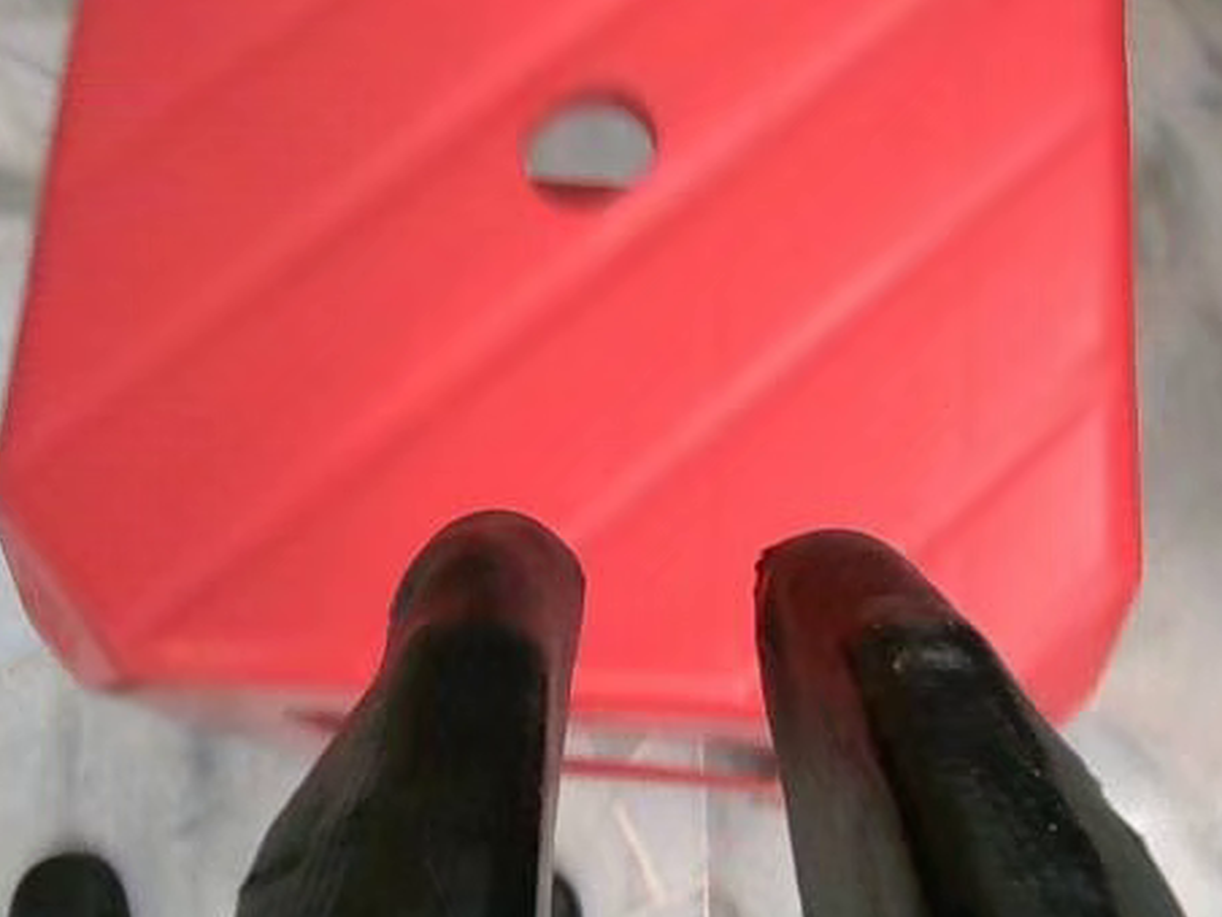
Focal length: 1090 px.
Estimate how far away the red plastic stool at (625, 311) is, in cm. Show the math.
Real size ≈ 25.6 cm
Edges: (28, 311), (1128, 311)
Apparent size = 1128 - 28 = 1100 px
Depth = focal length × real size / apparent size = 1090 × 25.6 / 1100 = 25.4 cm
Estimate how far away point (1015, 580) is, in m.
0.236
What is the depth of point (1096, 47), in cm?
26.1
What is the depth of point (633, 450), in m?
0.243
